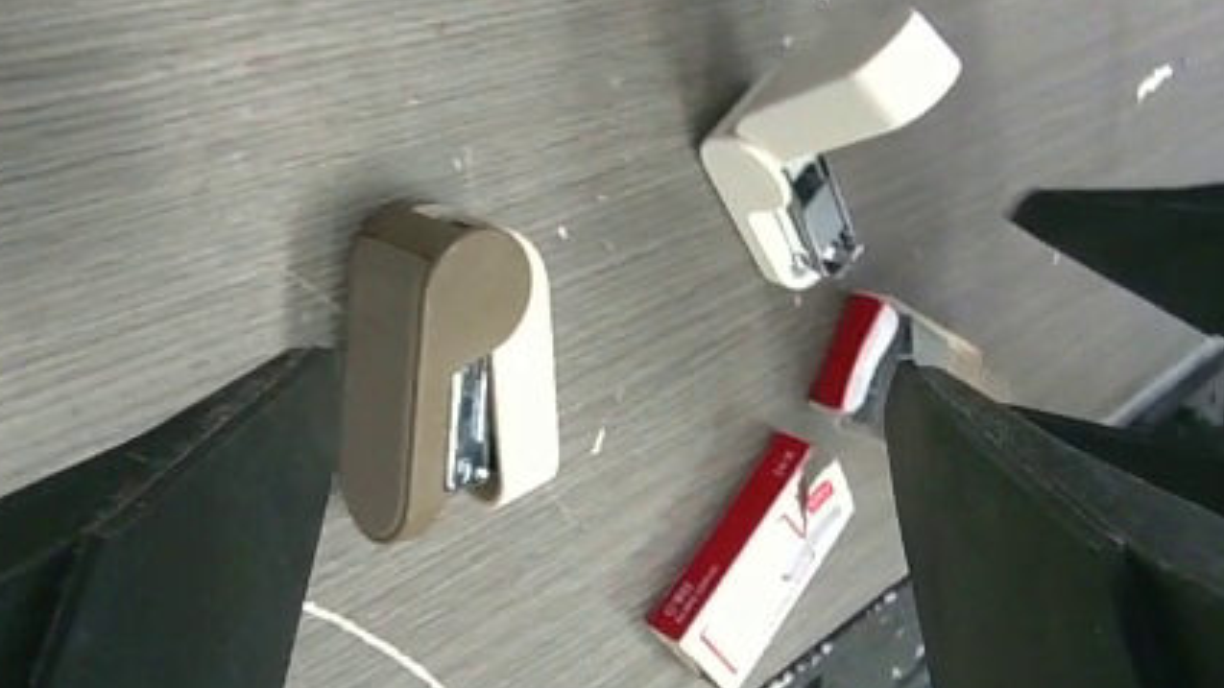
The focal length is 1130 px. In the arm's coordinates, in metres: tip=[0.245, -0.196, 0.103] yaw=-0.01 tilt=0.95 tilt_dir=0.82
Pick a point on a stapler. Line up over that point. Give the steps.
Stapler: at (447, 326)
Where the gripper would land: (283, 249)
Offset right in the picture ≈ 0.019 m
Offset up in the picture ≈ -0.013 m
Picture right, in the arm's axes = (cos(yaw), sin(yaw)) = (cos(-0.01), sin(-0.01)) = (1.000, -0.010)
Picture up, in the arm's axes = (-sin(yaw), cos(yaw)) = (0.010, 1.000)
Move = offset right * picture right + offset up * picture up = 0.019 * (1.000, -0.010) + (-0.013) * (0.010, 1.000) = (0.019, -0.013) m
Target = tip + move = (0.245, -0.196) + (0.019, -0.013) = (0.264, -0.209) m
Length of the move = sqrt(0.019^2 + (-0.013)^2) = 0.023 m
Lined up before moving (within 0.02 m)? 0.023 >= 0.02, so no
